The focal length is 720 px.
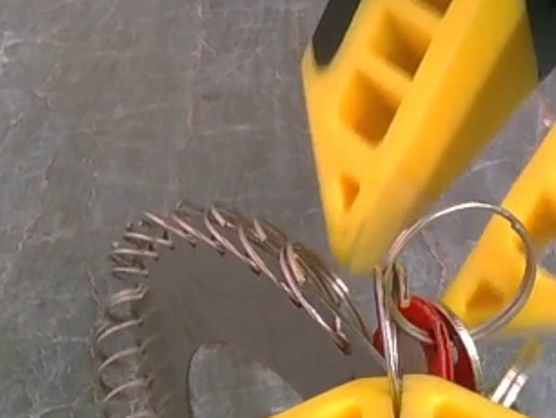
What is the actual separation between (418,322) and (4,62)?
294 millimetres

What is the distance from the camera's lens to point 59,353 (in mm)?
271

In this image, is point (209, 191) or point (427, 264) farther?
point (209, 191)

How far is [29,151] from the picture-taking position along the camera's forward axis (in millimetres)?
319

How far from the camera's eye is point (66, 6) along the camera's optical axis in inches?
14.45

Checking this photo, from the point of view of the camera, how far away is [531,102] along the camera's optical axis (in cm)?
31.9

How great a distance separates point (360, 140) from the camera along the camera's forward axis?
0.12m

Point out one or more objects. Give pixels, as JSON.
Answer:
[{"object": "keyring", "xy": [446, 340]}]

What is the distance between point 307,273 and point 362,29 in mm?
42

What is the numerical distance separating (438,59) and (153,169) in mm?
214

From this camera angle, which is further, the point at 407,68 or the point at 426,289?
the point at 426,289

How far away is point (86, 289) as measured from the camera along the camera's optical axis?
11.15 inches

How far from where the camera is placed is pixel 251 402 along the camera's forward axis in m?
0.26

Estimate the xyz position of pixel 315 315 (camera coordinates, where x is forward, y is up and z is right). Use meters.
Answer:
(0.111, -0.016, 0.006)

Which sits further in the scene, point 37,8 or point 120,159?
point 37,8

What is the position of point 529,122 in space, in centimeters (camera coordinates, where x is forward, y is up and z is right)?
(31.4, 3.9, 11.5)

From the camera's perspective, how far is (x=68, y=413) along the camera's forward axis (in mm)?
259

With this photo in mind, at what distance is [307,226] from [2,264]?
0.12m
